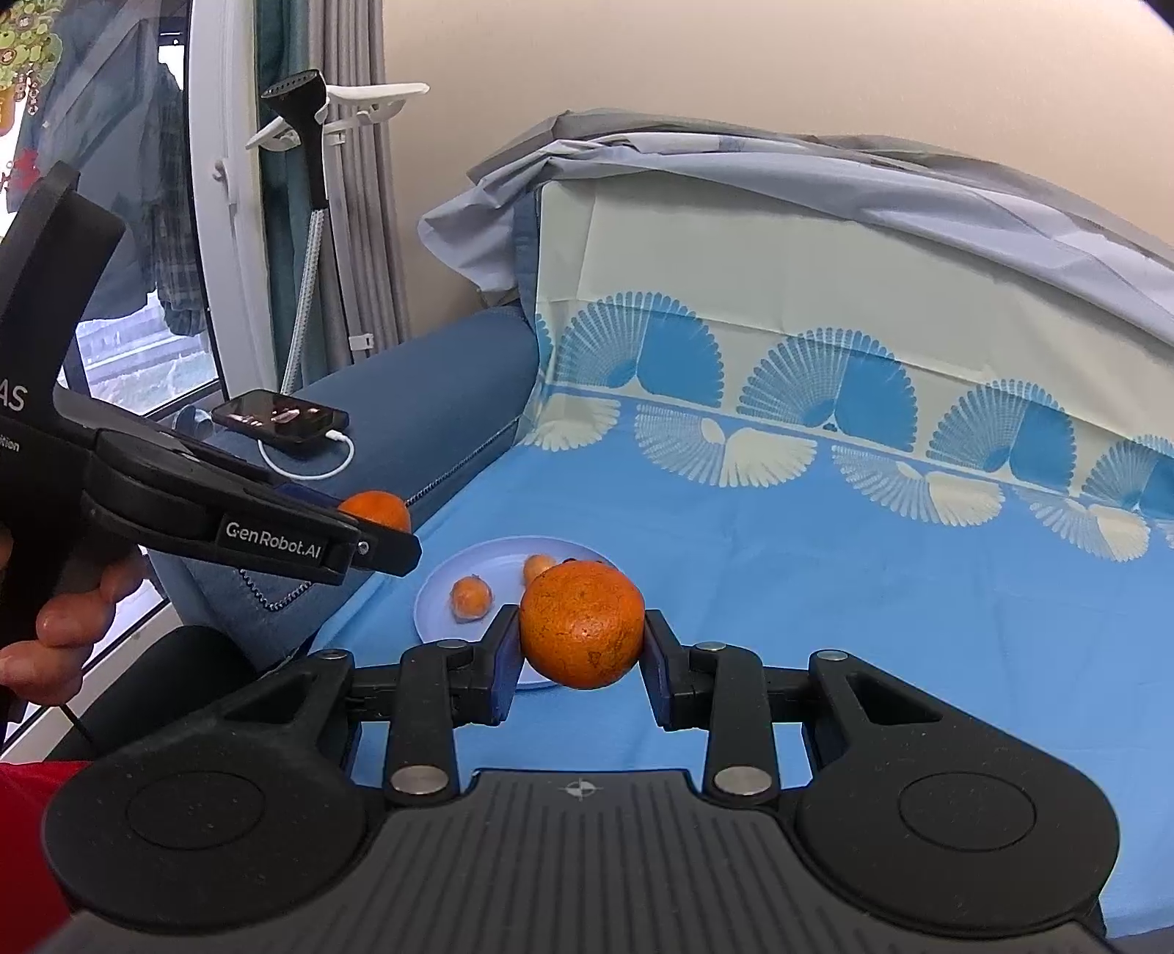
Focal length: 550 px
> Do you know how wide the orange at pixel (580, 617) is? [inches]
1.2 inches.
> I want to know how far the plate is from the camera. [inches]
22.1 inches.
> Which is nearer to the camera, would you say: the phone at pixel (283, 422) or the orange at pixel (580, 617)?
The orange.
